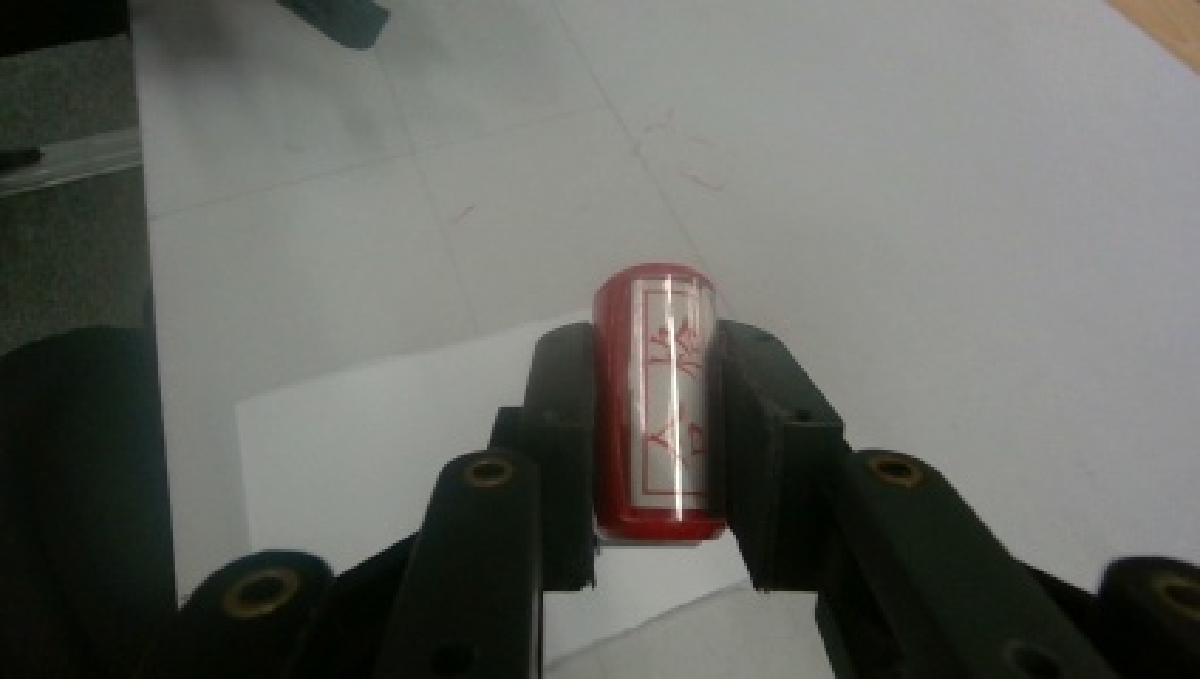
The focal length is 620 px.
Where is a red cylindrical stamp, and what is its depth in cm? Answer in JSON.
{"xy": [655, 301], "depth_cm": 9.7}
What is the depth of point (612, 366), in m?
0.095
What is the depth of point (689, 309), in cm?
9.7
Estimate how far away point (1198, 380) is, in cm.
23.0
